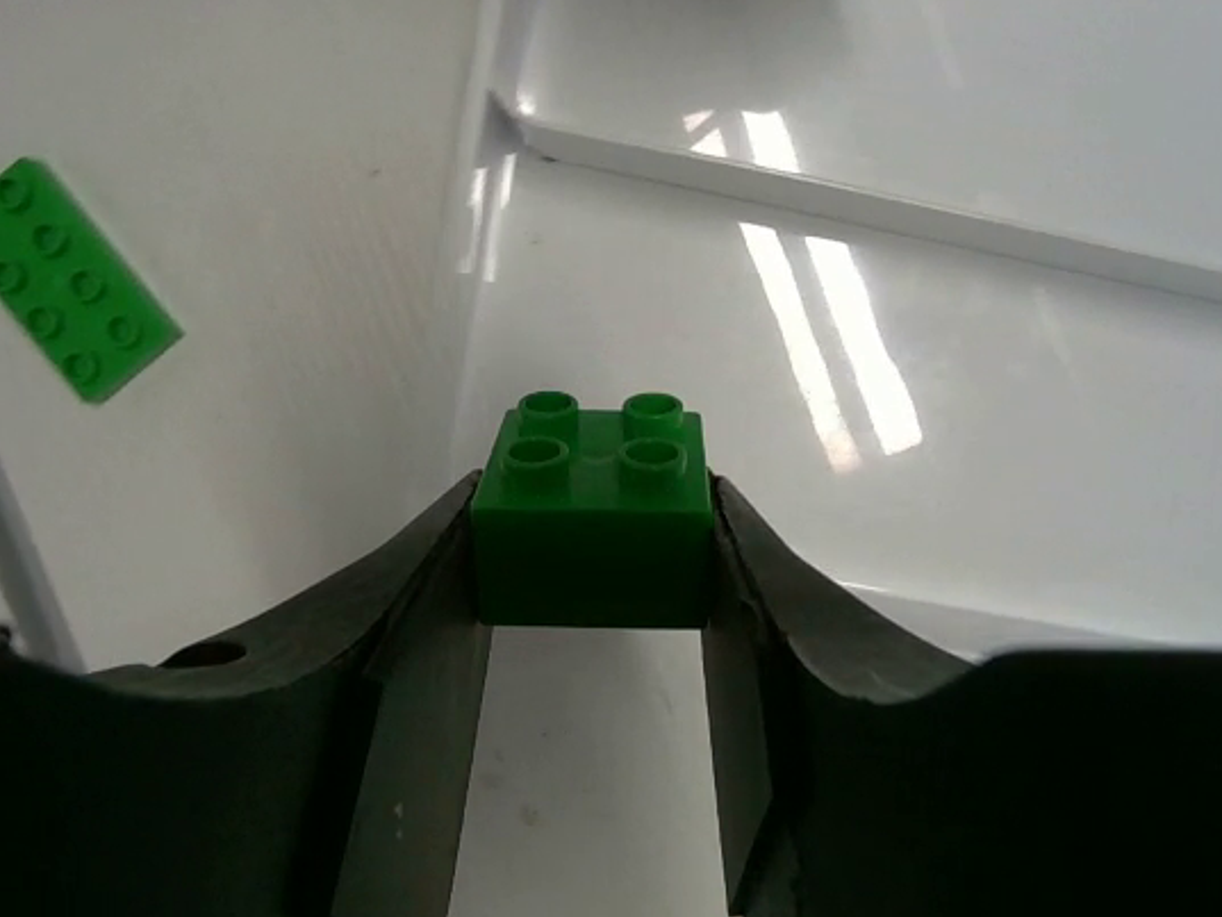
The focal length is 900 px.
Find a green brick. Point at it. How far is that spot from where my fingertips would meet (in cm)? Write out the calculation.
Where the fingertips would meet: at (600, 495), depth: about 14.9 cm
Green brick: at (23, 233), depth: about 24.4 cm
Ahead = object depth - fingertip depth = 24.4 - 14.9 = 9.5 cm
Right of the fingertips: about -16.4 cm
Down from the fingertips: about -6.1 cm
Distance = sqrt(ahead^2 + right^2 + down^2) = sqrt(9.5^2 + (-16.4)^2 + (-6.1)^2) = 19.9 cm
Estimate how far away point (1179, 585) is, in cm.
25.1
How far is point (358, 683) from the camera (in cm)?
7.1
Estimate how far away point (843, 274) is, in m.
0.25
